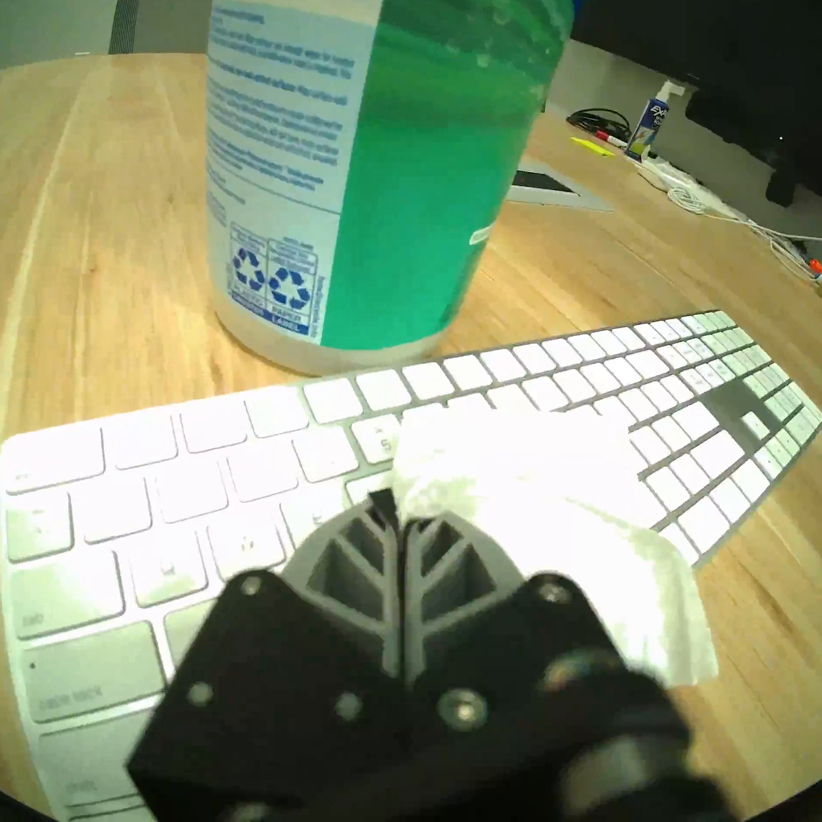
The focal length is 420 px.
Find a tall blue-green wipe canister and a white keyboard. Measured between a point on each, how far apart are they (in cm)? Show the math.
Tall blue-green wipe canister: pixel (379, 159), depth ≈ 10.2 cm
White keyboard: pixel (224, 471), depth ≈ 11.3 cm
Offset across the image ≈ 9.1 cm
Depth offset = 11.3 − 10.2 = 1.1 cm
Straight-line distance = √(offset across the image² + depth offset²) = √(9.1² + 1.1²) = 9.2 cm
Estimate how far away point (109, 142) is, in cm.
26.9
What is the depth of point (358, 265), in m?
0.124
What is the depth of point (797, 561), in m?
0.152
